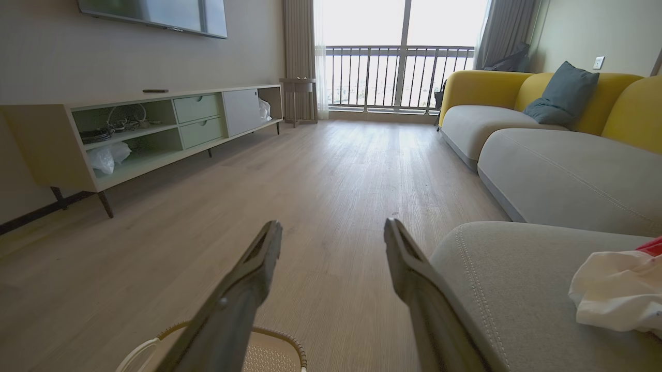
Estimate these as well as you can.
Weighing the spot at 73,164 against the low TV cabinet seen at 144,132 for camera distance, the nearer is the spot at 73,164.
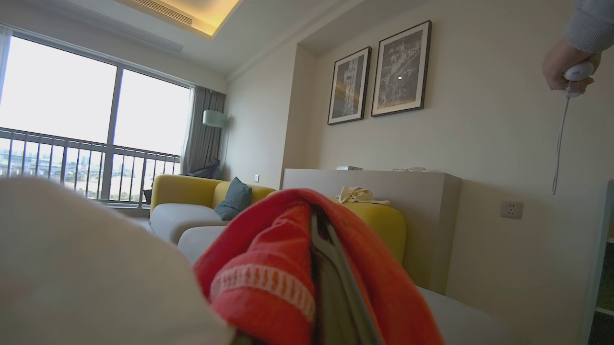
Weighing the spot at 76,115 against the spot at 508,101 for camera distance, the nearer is the spot at 508,101.
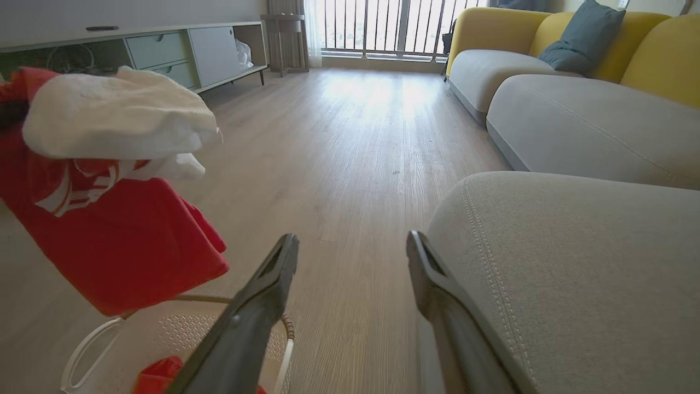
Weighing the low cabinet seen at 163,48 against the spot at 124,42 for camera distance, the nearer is the spot at 124,42.
